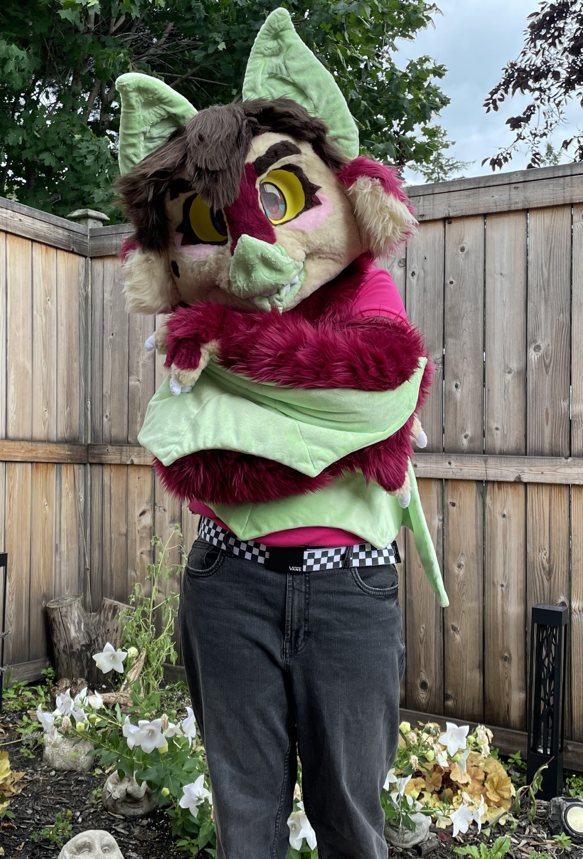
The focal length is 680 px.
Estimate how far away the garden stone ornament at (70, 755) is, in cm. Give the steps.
Opposite edges: (42, 752), (93, 757)
Physical size ≈ 19.5 cm
Size in pixels = √((93 − 42)² + (757 − 752)²) = 51 px
Depth = focal length × physical size ÷ size in pixels = 680 × 19.5 ÷ 51 = 260.0 cm
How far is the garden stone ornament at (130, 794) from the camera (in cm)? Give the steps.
Opposite edges: (102, 798), (158, 798)
Physical size ≈ 18.7 cm
Size in pixels = 158 − 102 = 56 px
Depth = focal length × physical size ÷ size in pixels = 680 × 18.7 ÷ 56 = 227.1 cm
